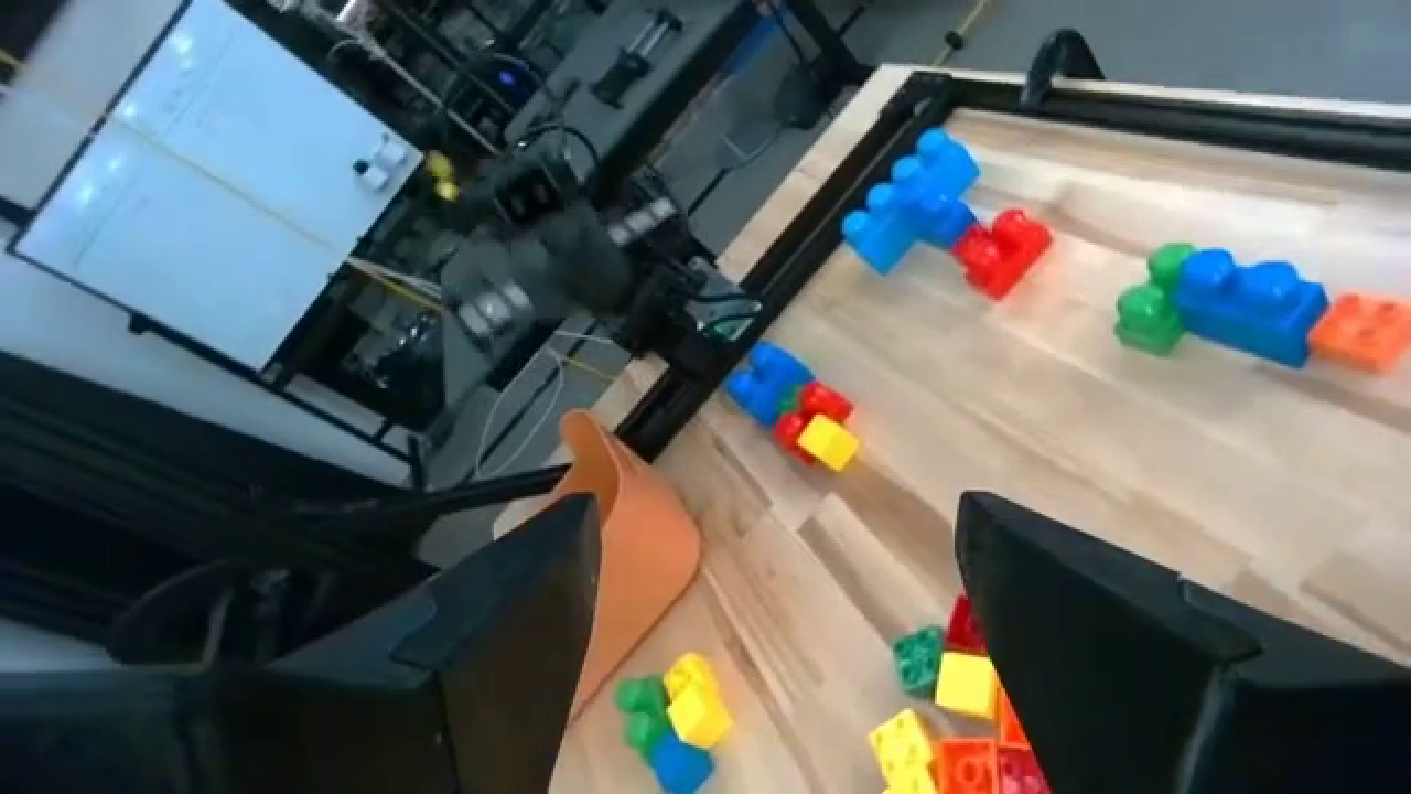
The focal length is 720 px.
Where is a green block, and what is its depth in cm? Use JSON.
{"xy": [918, 647], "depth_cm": 43.5}
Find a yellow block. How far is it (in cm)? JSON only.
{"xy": [966, 687], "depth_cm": 39.4}
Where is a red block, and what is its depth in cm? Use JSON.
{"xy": [997, 252], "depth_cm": 54.8}
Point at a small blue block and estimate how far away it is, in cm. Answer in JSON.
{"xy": [684, 764], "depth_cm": 50.0}
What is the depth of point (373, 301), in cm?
311.6
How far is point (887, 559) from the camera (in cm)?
50.8
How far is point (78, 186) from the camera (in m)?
2.503
